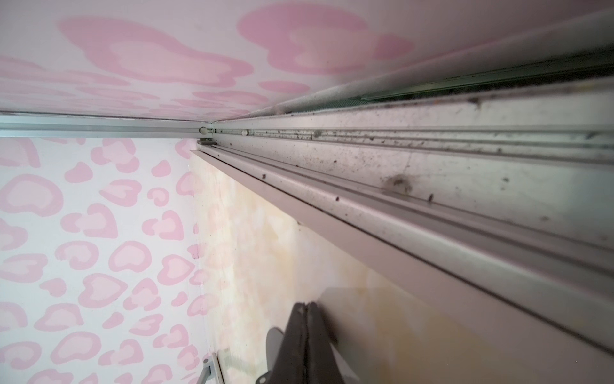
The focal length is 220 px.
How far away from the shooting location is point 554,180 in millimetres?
63

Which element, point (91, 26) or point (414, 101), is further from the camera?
point (414, 101)

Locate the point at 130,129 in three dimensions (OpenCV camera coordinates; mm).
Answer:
(-317, -109, 390)

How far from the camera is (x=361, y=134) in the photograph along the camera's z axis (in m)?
0.123

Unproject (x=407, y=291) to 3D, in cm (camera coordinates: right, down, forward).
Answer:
(2.7, 2.4, 5.6)

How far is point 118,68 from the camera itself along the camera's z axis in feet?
0.374

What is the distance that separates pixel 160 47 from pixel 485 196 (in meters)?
0.133

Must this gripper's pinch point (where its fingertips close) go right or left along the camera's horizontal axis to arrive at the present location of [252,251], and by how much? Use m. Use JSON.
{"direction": "left", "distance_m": 0.038}

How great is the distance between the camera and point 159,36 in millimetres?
76

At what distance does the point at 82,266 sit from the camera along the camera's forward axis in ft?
1.363

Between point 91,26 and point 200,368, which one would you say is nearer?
point 91,26

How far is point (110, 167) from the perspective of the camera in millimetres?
405

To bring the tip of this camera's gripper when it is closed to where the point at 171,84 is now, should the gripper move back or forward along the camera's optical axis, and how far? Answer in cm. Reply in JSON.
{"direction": "forward", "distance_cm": 4.6}

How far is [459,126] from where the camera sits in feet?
0.268

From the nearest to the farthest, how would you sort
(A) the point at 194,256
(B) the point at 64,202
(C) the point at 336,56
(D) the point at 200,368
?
(C) the point at 336,56 → (B) the point at 64,202 → (A) the point at 194,256 → (D) the point at 200,368

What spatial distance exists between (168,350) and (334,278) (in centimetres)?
67.2

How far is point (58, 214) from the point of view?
38.2cm

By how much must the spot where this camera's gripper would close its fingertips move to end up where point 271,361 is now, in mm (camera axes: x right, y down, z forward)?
(-22, 56, 51)

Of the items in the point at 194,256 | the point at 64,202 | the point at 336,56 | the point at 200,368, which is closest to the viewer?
the point at 336,56

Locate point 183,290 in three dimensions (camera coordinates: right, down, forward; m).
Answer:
(-0.298, 0.224, 0.527)

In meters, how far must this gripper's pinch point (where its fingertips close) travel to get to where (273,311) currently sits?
0.055

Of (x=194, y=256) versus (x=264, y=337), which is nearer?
(x=264, y=337)

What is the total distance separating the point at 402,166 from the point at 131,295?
1.990ft

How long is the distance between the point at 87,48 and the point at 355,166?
132mm

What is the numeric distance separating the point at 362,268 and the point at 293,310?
0.117 ft

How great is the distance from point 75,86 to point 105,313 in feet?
1.633

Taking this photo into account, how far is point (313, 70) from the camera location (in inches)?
3.95
